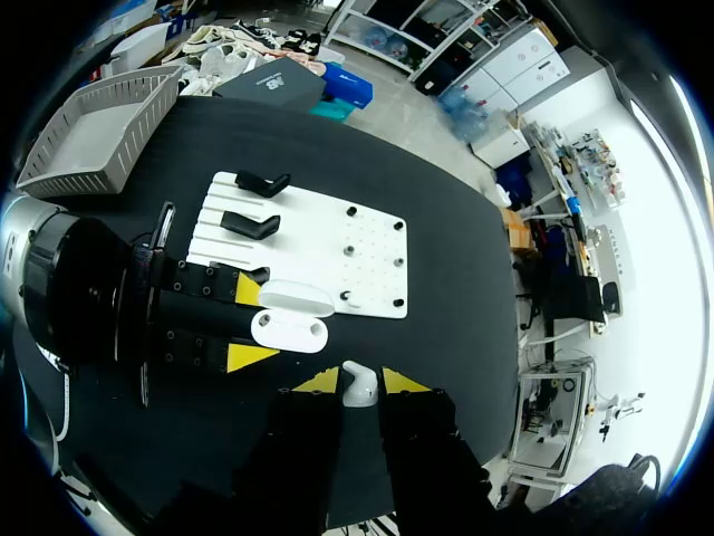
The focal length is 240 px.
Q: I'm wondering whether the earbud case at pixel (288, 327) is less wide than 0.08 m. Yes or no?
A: Yes
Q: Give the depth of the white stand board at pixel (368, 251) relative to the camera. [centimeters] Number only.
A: 32.8
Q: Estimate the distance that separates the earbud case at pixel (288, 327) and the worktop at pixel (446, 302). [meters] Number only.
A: 0.317
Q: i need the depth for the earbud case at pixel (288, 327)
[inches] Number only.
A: 5.5
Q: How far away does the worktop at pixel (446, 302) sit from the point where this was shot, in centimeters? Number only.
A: 39.1
